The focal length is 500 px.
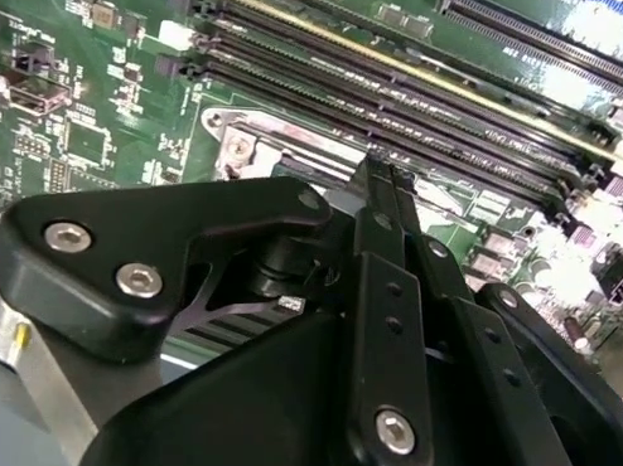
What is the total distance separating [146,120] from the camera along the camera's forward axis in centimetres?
18.8

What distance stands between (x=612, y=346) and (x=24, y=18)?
0.26m

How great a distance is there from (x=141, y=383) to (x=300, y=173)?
0.12 meters

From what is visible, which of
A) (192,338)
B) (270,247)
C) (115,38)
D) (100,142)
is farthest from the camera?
(192,338)

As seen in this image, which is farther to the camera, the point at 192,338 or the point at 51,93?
the point at 192,338

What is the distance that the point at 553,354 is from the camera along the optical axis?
0.333ft

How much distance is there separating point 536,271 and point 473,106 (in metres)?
0.07

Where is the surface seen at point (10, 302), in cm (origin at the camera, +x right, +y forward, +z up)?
(-4.2, 7.3, -1.0)

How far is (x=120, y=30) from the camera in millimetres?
172

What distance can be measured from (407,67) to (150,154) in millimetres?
109

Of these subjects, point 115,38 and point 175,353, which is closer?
point 115,38

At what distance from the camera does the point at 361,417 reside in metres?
0.06

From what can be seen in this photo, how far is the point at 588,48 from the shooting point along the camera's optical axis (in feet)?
0.47

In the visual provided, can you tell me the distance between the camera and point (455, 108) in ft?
0.54

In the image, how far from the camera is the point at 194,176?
7.78 inches

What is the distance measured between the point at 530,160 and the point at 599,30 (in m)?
0.05

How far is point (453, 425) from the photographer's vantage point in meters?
0.08

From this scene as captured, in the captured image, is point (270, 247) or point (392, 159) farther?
point (392, 159)

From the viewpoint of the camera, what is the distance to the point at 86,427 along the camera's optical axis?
0.215ft

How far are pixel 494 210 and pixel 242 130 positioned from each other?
9.8 cm

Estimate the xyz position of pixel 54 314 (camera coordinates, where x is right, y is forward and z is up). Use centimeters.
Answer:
(-3.5, 7.1, -1.1)

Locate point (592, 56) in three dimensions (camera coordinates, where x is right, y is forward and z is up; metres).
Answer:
(0.085, 0.144, 0.053)

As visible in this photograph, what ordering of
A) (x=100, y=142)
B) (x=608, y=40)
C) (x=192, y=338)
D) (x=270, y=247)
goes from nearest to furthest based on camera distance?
(x=270, y=247), (x=608, y=40), (x=100, y=142), (x=192, y=338)
